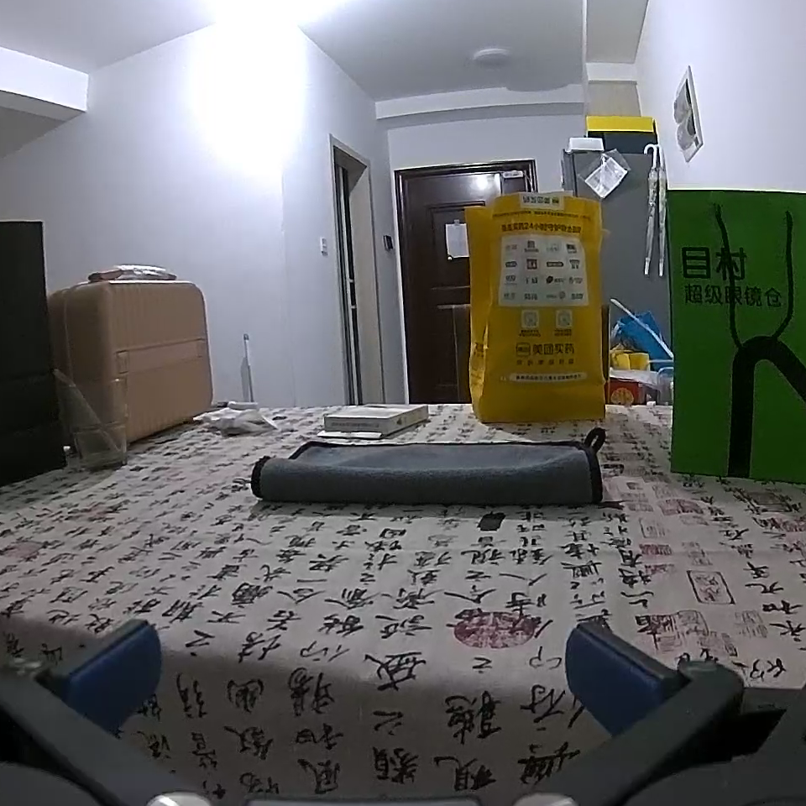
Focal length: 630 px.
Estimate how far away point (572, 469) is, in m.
0.464
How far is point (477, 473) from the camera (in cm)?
48.3
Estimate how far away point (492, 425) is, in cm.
81.8
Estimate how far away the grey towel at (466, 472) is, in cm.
51.7
